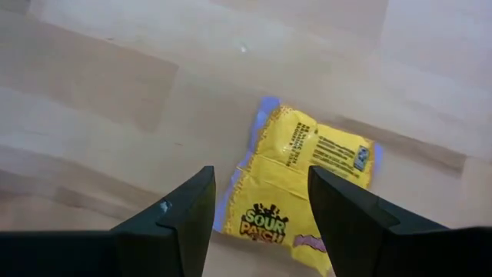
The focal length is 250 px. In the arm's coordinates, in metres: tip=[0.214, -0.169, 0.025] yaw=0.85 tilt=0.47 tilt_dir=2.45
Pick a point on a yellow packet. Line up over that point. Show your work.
Yellow packet: pixel (264, 214)
Spot straight below the gripper: (265, 177)
Offset right in the picture ≈ -0.001 m
Offset up in the picture ≈ -0.019 m
Picture right, in the arm's axes = (cos(yaw), sin(yaw)) = (cos(0.85), sin(0.85)) = (0.660, 0.751)
Picture up, in the arm's axes = (-sin(yaw), cos(yaw)) = (-0.751, 0.660)
Move = offset right · picture right + offset up · picture up = -0.001 · (0.660, 0.751) + (-0.019) · (-0.751, 0.660) = (0.014, -0.013) m
Target = tip + move = (0.214, -0.169) + (0.014, -0.013) = (0.228, -0.182) m
Length of the move = √(0.014² + (-0.013)²) = 0.019 m
Lined up before the move (within 0.02 m)? 0.019 < 0.02, so yes
